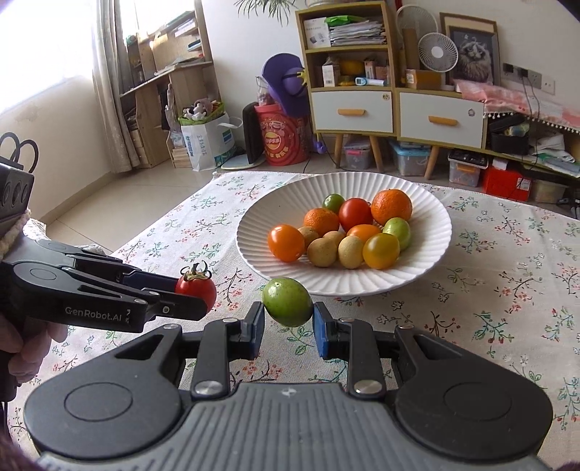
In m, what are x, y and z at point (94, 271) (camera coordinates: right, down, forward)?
(-0.152, 0.020, 0.173)

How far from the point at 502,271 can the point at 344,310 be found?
0.175m

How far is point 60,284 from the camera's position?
10.3 centimetres

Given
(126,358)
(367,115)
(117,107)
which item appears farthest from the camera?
(117,107)

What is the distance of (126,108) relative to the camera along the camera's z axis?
5.643ft

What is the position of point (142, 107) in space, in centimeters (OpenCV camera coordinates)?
(-115.4, -110.5, 171.2)

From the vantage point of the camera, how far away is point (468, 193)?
0.321 meters

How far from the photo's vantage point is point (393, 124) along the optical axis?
3.214 feet

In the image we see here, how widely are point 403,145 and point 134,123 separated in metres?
1.974

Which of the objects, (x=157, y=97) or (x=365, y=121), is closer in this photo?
(x=365, y=121)

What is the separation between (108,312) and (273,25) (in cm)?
156.4

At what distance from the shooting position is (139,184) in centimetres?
168.2

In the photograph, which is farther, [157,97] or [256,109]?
[157,97]

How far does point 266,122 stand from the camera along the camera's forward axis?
4.233 ft

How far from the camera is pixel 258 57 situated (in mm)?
1271

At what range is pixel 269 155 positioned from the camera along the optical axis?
1402mm

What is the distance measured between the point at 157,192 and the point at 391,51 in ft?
4.734

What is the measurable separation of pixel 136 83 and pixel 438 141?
7.806 ft

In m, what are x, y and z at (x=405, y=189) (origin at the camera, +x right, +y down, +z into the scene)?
(0.137, -0.066, 0.288)

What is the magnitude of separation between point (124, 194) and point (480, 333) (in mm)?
1950

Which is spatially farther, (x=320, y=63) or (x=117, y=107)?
(x=117, y=107)

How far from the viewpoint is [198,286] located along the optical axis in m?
0.199

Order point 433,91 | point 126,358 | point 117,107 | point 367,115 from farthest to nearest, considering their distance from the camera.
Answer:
1. point 117,107
2. point 367,115
3. point 433,91
4. point 126,358
